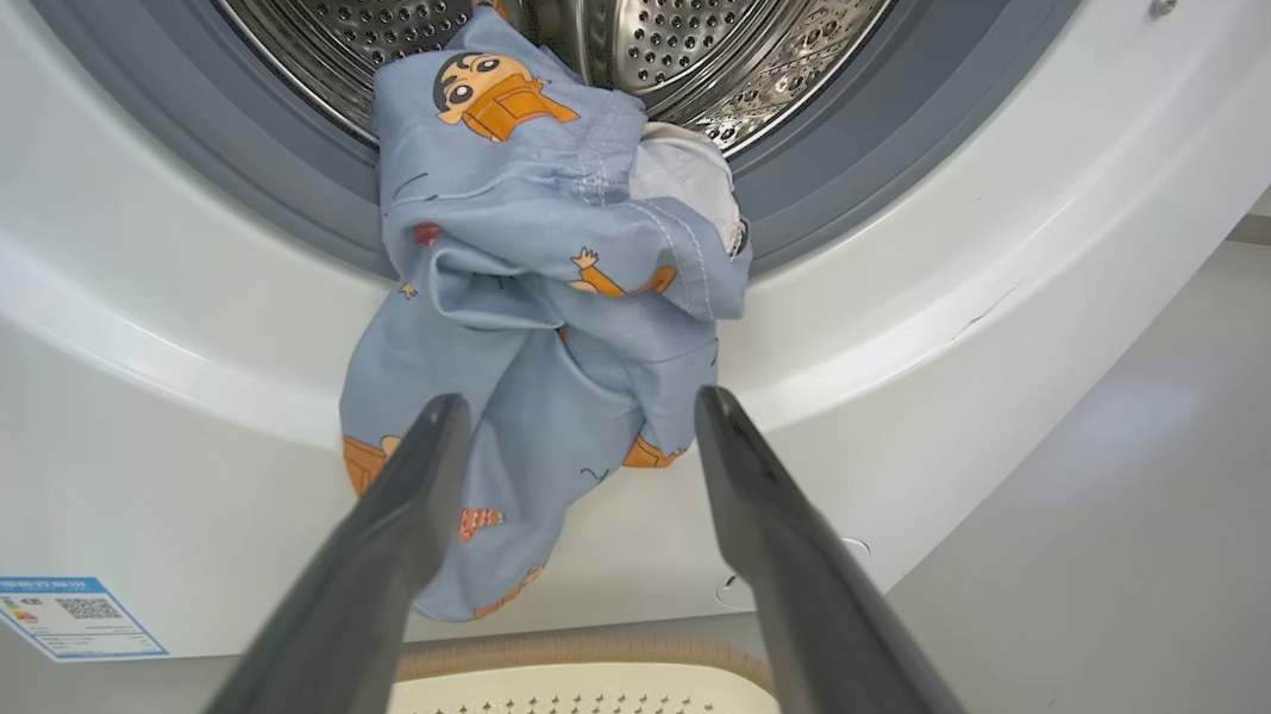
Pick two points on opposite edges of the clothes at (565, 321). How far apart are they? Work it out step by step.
Actual size ≈ 10.7 cm
Edges: (383, 302), (716, 337)
Size in pixels = √((716 - 383)² + (337 - 302)²) = 335 px
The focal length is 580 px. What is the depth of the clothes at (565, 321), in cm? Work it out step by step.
Depth = focal length × actual size / size in pixels = 580 × 10.7 / 335 = 18.5 cm
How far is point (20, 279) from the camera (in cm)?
18.3
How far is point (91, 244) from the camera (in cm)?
18.7
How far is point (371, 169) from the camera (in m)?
0.233
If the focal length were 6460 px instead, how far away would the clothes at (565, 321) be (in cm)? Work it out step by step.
Depth = focal length × actual size / size in pixels = 6460 × 10.7 / 335 = 206.3 cm
